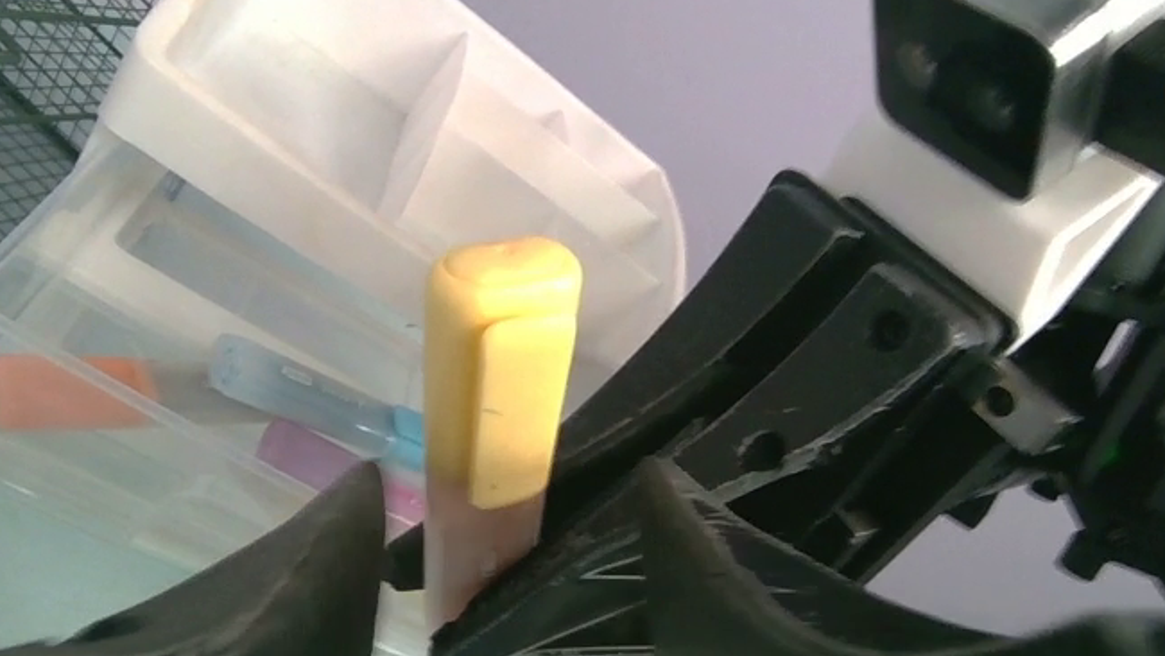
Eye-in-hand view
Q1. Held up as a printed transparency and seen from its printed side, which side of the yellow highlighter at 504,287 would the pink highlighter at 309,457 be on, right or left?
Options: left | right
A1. left

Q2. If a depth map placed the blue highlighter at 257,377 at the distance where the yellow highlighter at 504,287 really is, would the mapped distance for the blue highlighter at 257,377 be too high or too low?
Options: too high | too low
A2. too low

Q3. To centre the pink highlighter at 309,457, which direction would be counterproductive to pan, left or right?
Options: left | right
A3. right

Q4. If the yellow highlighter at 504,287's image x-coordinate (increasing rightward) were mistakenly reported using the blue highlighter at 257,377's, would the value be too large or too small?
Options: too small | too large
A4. too small

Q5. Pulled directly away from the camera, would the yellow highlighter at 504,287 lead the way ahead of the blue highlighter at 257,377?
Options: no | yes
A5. no

